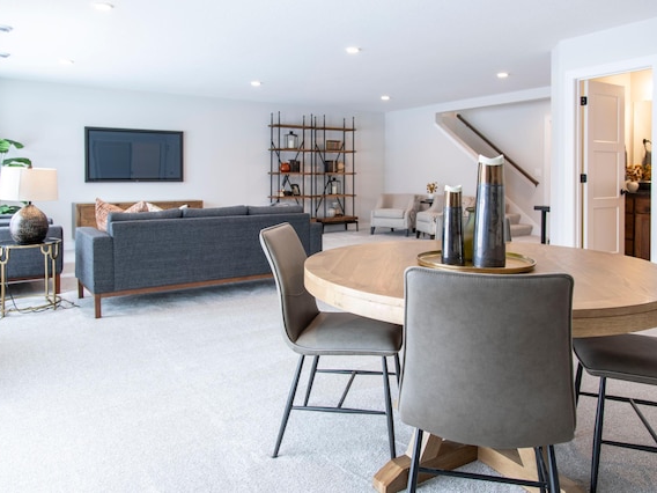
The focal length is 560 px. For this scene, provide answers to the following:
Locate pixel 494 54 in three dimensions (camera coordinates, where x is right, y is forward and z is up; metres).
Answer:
(1.75, 5.88, 2.02)

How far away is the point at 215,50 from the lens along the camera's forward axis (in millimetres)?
5645

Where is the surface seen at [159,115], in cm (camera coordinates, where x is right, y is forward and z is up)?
(-256, 847, 198)

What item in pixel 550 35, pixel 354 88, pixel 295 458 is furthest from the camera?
pixel 354 88

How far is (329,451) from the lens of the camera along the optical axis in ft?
6.82

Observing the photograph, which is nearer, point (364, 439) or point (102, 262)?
point (364, 439)

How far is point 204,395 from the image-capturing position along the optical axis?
263 cm

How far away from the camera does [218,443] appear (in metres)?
2.14

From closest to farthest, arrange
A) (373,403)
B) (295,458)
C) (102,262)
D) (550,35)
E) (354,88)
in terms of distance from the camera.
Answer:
(295,458) < (373,403) < (102,262) < (550,35) < (354,88)

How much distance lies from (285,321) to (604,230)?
14.6 feet

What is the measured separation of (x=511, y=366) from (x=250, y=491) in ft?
3.32

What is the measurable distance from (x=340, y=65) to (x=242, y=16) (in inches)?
82.0

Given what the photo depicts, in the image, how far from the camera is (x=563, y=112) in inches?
211

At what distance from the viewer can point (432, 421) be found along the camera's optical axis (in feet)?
4.48

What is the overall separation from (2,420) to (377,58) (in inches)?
195

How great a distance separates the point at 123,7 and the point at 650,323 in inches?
164

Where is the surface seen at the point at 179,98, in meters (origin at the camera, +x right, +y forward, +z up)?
(-2.28, 8.63, 2.27)

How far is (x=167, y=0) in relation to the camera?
13.4ft

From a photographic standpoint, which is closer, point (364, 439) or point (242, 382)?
point (364, 439)

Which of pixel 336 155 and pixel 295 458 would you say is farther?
pixel 336 155

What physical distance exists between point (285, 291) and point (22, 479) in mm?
1078

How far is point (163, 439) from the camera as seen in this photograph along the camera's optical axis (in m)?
2.18

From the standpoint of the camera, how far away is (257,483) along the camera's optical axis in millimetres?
1864
